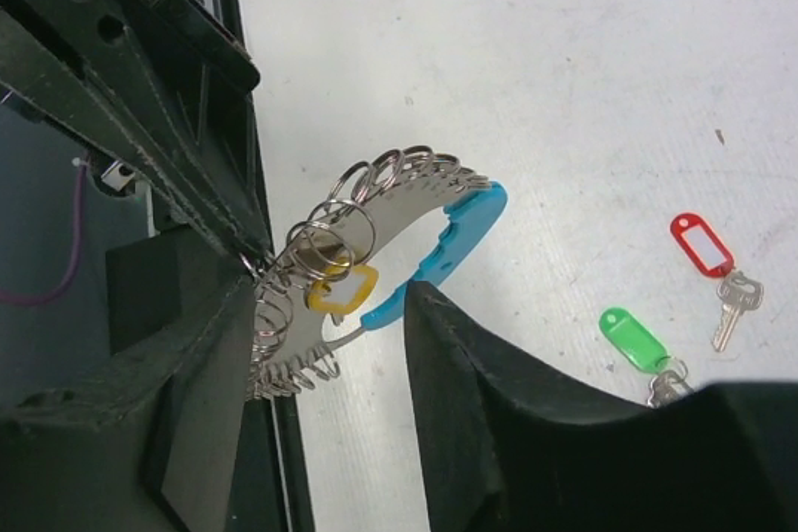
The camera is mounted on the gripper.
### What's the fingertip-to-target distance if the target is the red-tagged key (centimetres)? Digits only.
34.7

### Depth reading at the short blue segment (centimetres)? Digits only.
21.2

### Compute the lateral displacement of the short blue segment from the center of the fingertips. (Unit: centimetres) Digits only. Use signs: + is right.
+5.1

